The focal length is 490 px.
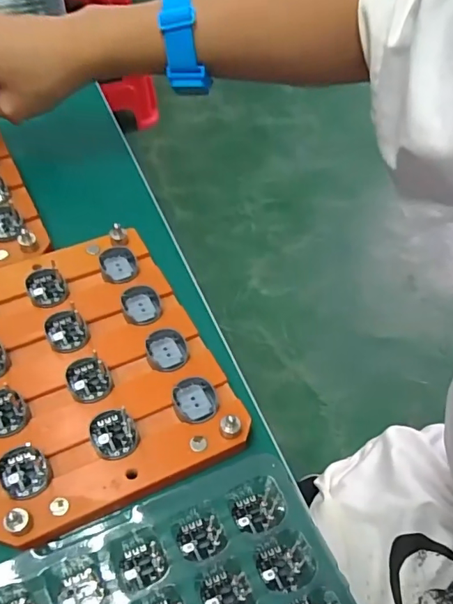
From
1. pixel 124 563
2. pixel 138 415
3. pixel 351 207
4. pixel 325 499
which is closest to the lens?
pixel 124 563

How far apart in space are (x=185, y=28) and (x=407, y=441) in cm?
33.7

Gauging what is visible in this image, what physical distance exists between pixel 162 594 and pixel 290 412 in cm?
89.3

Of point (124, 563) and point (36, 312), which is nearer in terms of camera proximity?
point (124, 563)

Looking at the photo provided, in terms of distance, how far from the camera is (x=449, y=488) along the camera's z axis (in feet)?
1.14

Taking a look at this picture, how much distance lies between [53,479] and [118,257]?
6.47 inches

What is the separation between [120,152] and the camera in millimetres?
476

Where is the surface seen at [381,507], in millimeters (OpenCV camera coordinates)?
(115, 154, 334)

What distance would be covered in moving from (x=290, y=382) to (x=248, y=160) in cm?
81.2

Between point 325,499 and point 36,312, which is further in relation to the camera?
point 325,499

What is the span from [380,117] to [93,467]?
289 millimetres

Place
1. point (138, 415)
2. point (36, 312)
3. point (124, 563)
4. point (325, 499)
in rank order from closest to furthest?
1. point (124, 563)
2. point (138, 415)
3. point (36, 312)
4. point (325, 499)

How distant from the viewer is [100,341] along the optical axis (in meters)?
0.31

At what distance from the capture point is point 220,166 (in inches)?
64.33

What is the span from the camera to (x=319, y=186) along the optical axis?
65.60 inches

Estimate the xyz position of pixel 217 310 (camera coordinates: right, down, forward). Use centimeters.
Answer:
(-2.4, 3.8, 127.8)

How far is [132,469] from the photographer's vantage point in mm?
252

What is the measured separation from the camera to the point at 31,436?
26.1 cm

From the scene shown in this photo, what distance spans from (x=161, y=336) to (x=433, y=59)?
0.705ft

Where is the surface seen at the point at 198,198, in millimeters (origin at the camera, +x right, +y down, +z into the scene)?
(-88, -289, 1598)

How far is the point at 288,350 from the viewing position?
3.923ft

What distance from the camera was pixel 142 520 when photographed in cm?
24.4

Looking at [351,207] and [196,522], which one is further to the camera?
[351,207]
